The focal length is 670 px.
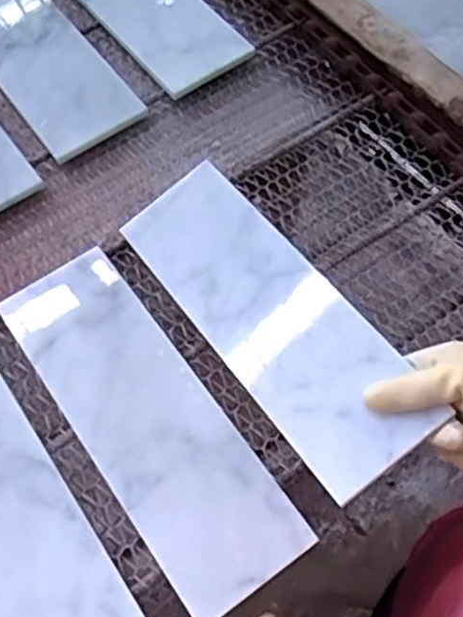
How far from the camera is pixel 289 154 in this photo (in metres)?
0.689

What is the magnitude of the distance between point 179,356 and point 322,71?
37.7cm

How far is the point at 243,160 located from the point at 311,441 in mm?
315

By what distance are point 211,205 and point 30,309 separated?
185 mm

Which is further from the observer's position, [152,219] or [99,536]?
[152,219]

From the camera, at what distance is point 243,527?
49.5 cm

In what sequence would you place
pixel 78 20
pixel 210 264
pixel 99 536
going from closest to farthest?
pixel 99 536 → pixel 210 264 → pixel 78 20

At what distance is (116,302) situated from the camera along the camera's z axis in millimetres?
588

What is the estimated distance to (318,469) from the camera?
48.4cm

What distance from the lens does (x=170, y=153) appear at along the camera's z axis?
0.682m

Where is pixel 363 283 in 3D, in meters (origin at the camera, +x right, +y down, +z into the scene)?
(0.119, -0.022, 0.615)

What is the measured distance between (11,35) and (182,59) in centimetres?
19.5

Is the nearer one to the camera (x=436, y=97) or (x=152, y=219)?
(x=152, y=219)

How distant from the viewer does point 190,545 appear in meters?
0.489

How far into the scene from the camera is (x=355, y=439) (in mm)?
485

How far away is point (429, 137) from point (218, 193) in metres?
0.239

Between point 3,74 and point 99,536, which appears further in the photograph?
point 3,74

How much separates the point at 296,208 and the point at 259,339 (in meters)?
0.169

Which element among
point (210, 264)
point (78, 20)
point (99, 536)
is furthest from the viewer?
point (78, 20)

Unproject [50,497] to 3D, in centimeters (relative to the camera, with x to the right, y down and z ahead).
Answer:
(-13.8, 14.3, 50.8)

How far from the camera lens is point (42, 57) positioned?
72.1 cm

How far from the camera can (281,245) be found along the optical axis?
1.867 feet

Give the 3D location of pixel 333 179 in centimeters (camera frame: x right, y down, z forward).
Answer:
(10.1, -12.8, 67.3)
